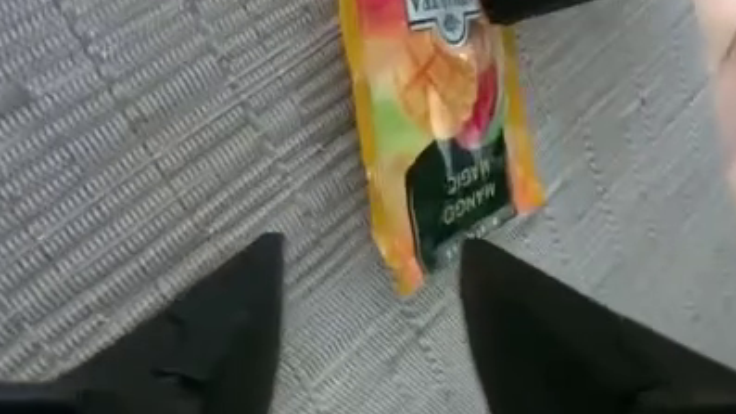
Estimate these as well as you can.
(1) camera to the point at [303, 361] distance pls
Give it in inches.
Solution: 5.4 in
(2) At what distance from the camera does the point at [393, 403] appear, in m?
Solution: 0.155 m
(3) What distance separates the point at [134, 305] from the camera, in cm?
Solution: 11.1 cm
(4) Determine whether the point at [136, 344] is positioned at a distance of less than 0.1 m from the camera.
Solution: yes
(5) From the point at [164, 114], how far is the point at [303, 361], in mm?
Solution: 63 mm
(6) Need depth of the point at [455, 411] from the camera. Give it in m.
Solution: 0.170 m
